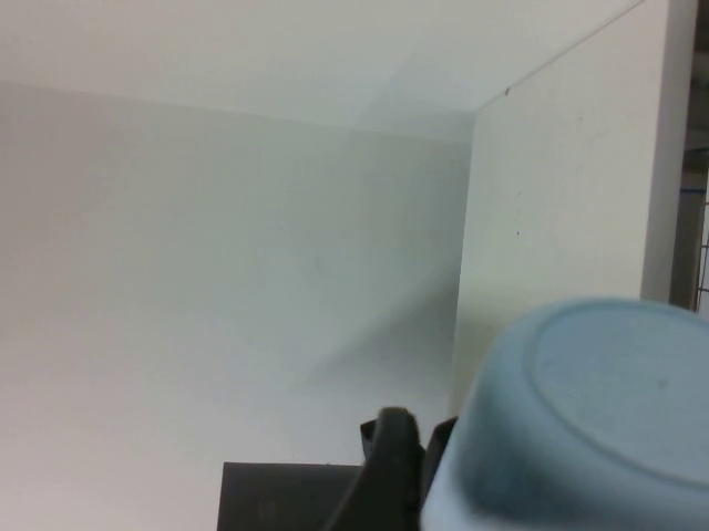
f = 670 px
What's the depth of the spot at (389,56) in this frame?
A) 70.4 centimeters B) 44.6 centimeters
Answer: A
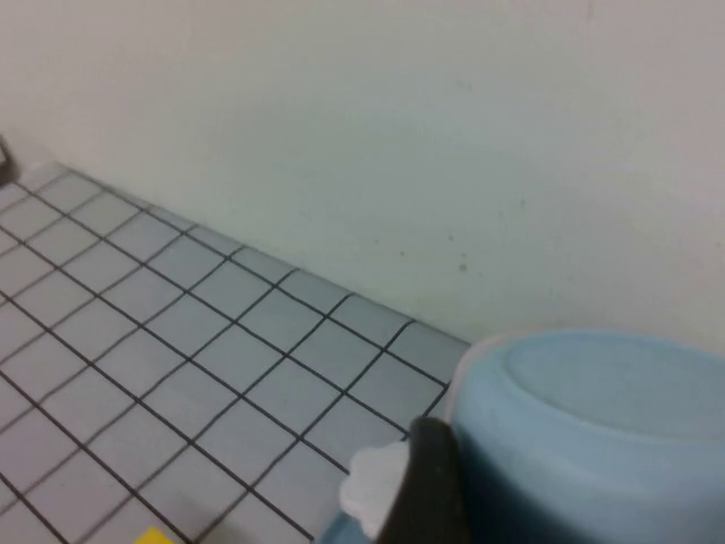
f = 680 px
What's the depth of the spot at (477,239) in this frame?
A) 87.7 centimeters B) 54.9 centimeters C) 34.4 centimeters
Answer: C
